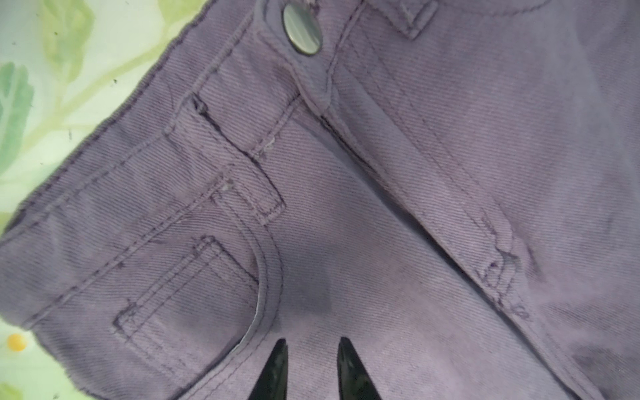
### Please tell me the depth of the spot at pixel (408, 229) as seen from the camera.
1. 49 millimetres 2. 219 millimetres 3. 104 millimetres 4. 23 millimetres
3

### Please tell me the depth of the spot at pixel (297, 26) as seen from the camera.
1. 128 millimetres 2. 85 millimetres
2

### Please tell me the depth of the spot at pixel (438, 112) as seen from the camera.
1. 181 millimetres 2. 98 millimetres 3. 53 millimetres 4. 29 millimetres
2

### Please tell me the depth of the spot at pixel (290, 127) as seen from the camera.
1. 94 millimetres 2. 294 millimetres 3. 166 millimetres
1

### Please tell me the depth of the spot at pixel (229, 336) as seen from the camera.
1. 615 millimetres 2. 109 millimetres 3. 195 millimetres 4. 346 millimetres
2

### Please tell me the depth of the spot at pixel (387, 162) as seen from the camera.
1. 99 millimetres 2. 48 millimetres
1

